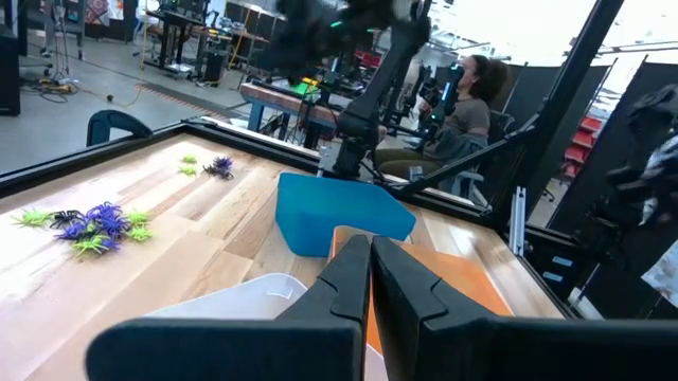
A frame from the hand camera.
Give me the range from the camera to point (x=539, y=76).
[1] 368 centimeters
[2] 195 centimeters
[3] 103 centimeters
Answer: 1
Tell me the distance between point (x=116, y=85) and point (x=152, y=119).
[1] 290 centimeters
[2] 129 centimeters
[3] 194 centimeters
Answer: 2
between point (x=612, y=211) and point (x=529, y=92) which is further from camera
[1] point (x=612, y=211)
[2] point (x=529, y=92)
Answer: 2
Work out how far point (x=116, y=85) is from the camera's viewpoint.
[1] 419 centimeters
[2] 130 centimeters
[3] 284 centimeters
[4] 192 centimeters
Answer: 1
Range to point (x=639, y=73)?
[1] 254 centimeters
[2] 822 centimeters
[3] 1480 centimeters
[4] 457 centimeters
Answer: 1
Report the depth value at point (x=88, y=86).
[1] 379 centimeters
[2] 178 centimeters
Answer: 1
